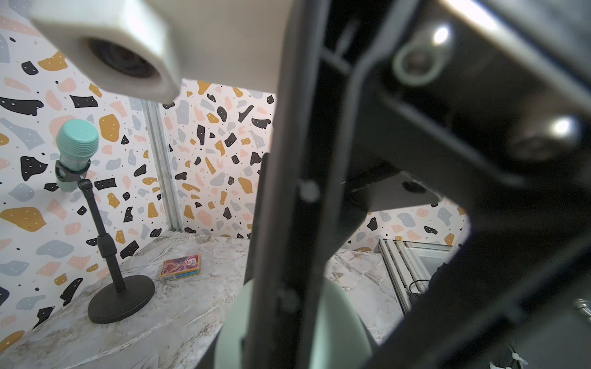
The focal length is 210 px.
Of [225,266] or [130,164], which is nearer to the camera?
[225,266]

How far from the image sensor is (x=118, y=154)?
561 mm

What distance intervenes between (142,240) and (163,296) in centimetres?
27.1

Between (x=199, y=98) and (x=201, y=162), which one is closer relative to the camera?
(x=199, y=98)

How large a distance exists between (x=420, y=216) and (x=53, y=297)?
949mm

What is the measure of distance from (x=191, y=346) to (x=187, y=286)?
0.151 meters

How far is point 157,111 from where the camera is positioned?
0.643 meters

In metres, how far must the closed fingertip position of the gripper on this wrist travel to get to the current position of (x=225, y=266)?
0.511

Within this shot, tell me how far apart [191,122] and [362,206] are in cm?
68.4

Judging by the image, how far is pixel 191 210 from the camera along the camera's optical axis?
762mm

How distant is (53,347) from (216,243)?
0.362 metres

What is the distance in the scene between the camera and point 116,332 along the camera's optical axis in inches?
15.26

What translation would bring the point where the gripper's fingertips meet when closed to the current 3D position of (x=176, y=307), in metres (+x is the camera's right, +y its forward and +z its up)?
(-0.245, 0.346, -0.172)

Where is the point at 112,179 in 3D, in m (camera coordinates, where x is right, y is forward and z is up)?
(-0.477, 0.550, 0.040)

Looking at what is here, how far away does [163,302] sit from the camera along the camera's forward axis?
1.476ft

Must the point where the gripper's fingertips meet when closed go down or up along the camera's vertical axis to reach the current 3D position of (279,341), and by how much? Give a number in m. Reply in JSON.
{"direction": "up", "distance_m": 0.024}

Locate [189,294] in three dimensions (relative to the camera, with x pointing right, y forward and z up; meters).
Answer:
(-0.232, 0.472, -0.212)

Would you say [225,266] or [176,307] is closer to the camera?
[176,307]

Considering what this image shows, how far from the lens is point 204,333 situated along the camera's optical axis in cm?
38.9

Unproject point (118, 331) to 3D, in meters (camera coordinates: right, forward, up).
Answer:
(-0.326, 0.388, -0.241)

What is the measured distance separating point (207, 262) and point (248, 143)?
0.350 metres

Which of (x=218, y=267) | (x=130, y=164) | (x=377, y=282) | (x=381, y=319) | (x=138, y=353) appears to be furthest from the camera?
(x=130, y=164)

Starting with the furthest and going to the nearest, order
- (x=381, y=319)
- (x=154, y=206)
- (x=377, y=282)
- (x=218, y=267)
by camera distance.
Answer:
(x=154, y=206) > (x=218, y=267) > (x=377, y=282) > (x=381, y=319)

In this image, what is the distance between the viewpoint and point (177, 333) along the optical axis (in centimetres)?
38.8

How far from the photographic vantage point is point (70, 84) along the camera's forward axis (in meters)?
0.448

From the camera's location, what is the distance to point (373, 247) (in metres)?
0.702

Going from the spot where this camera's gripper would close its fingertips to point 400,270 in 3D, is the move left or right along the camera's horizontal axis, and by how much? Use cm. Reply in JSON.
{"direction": "right", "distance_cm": 29.3}
